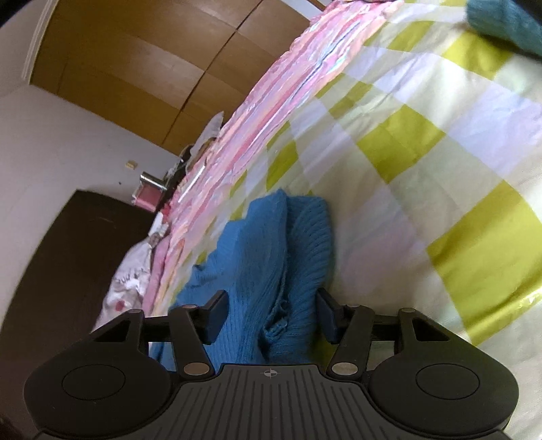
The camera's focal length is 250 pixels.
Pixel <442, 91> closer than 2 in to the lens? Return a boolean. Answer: false
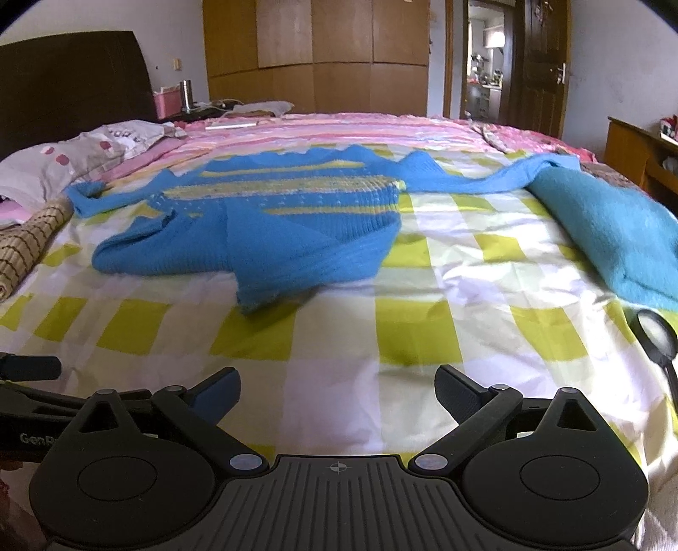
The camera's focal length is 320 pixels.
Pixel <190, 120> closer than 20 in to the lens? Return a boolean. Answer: false
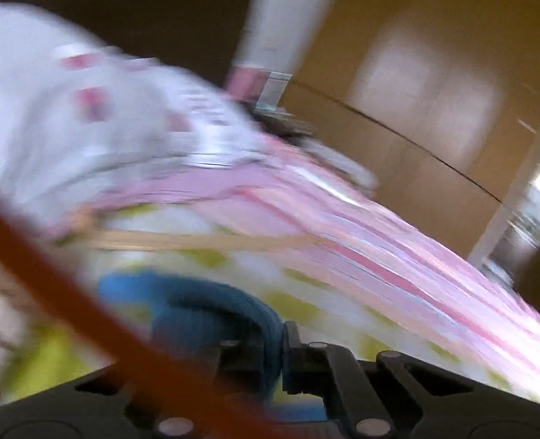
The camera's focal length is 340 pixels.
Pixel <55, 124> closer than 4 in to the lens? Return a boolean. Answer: false
